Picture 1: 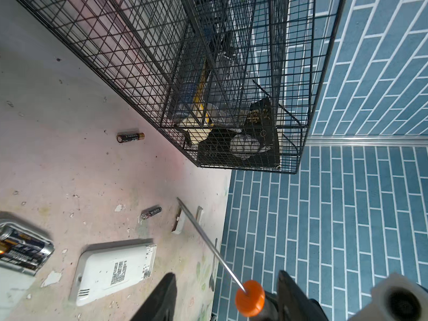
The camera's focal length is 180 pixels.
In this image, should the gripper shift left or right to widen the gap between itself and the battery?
right
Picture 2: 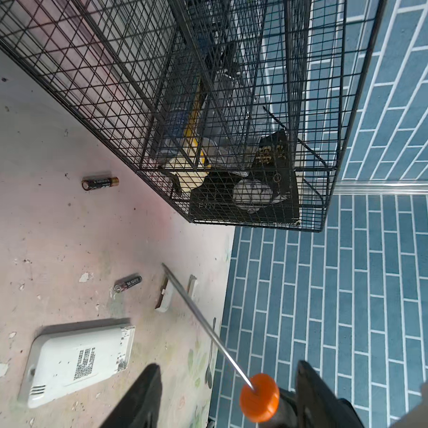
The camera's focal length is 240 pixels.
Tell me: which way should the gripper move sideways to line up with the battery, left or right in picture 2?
left
